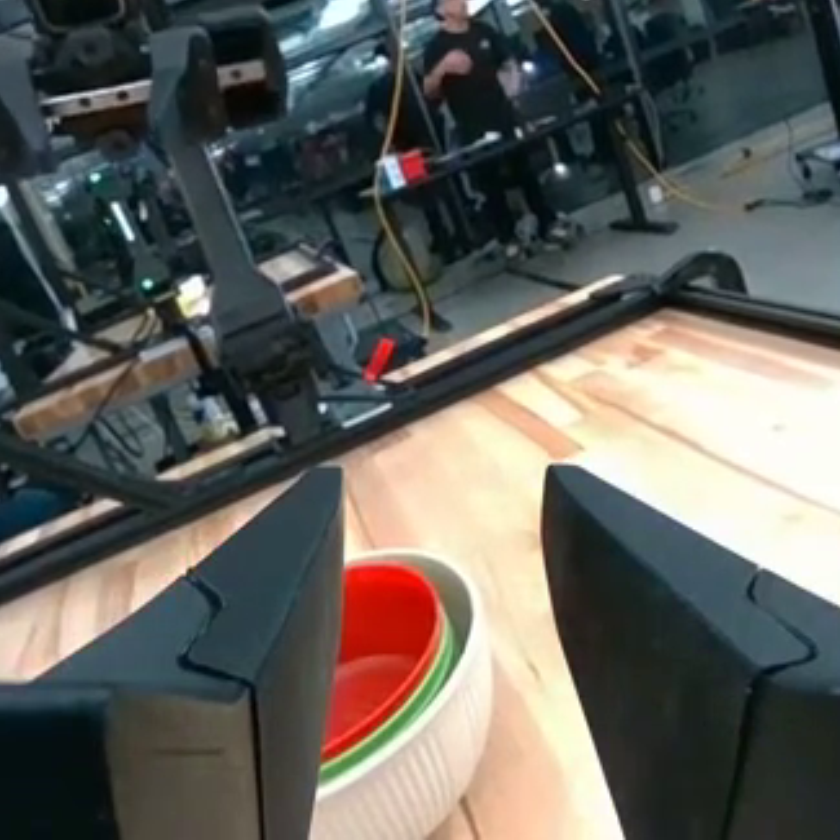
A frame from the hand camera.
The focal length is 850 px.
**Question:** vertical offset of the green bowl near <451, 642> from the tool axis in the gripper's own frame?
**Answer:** 0.161 meters down

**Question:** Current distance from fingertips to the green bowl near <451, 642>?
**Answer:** 0.242 meters

